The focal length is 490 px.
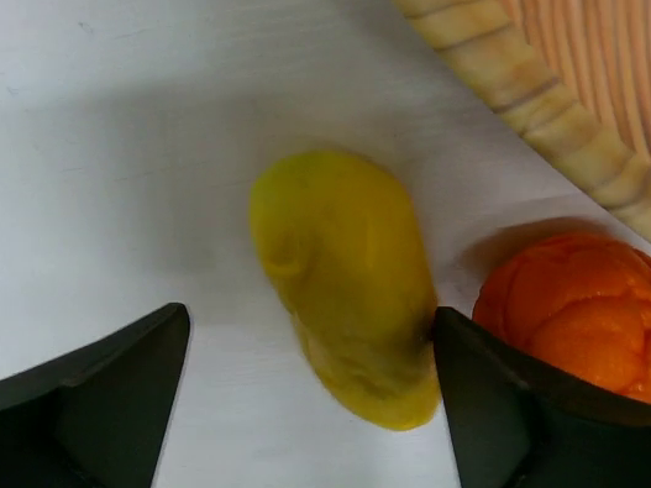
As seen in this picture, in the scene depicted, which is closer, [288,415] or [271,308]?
[271,308]

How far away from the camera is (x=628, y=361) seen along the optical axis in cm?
12.2

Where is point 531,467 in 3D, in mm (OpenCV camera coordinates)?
(31, 34, 72)

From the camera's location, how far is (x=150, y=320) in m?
0.13

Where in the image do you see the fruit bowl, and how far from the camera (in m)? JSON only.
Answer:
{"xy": [557, 121], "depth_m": 0.092}

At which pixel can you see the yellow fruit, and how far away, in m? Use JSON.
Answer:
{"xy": [341, 282], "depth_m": 0.128}

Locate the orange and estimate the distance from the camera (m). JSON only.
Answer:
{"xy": [594, 325], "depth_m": 0.125}

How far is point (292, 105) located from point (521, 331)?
0.09 metres

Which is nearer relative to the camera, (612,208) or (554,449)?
(554,449)

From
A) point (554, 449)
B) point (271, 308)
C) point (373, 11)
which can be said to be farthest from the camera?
point (271, 308)

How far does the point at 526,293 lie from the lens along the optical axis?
138 mm

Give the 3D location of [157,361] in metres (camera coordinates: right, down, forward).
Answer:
(-0.043, 0.030, 0.124)

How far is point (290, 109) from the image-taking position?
13.3 centimetres

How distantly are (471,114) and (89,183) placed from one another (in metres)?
0.12

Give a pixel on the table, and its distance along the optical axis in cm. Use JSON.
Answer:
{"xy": [88, 146], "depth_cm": 14.2}

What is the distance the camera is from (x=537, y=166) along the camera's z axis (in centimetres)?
14.5

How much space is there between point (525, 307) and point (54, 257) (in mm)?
158

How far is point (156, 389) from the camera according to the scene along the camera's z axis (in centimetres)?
12.2

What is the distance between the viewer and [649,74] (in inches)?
3.83

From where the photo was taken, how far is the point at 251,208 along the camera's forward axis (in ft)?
0.49

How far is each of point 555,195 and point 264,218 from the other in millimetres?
91
